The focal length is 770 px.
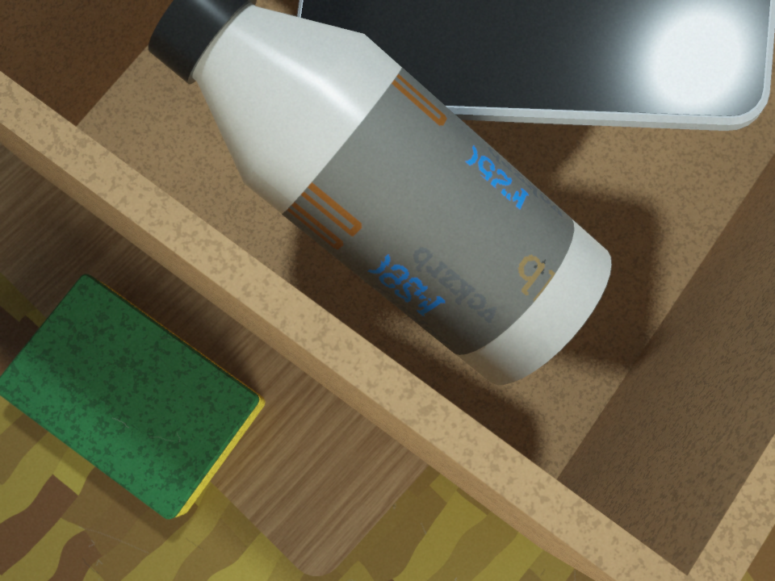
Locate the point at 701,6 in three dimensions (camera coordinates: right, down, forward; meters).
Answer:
(0.089, -0.081, 0.219)

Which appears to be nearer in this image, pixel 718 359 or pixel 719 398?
pixel 719 398

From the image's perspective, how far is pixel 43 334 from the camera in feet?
1.074

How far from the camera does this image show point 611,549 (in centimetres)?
17.7

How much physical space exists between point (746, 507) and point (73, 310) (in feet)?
0.881

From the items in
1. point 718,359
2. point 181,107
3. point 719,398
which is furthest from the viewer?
point 181,107

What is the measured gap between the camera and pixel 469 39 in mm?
234

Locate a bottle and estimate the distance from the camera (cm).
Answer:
(389,181), 19.6 cm

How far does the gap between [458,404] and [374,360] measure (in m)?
0.171

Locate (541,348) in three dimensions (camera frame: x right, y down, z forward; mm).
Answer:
(42, 16, 211)

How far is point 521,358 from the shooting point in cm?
21.3

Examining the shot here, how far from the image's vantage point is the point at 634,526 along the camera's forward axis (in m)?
0.224

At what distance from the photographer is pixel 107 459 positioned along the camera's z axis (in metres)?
0.318

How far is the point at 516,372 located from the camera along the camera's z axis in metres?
0.217

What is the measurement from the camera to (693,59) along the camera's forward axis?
21.8cm

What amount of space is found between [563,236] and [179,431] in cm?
18.8

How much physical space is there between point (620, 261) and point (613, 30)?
6.24 inches

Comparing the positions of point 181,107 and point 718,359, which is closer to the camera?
point 718,359
